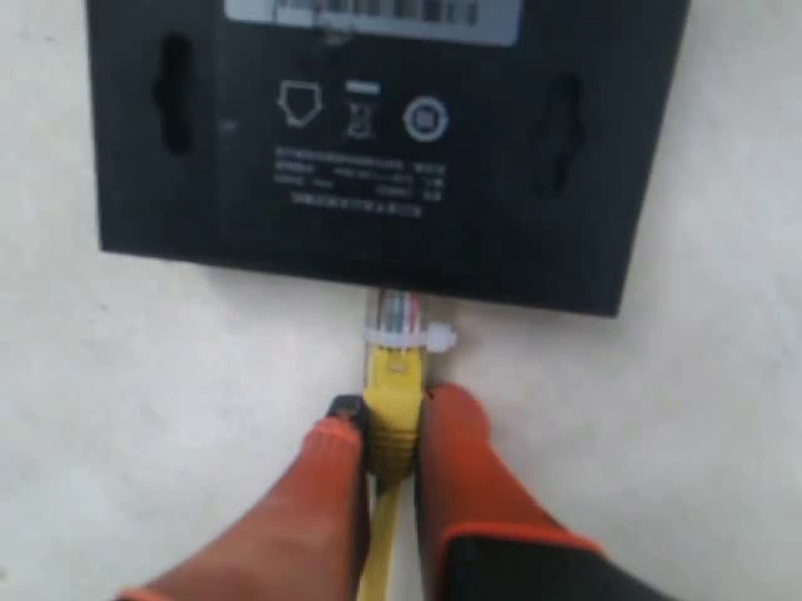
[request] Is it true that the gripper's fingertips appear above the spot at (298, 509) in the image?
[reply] yes
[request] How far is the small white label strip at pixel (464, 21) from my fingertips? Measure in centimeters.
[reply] 7.6 cm
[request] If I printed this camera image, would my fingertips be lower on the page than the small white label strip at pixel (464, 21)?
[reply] yes
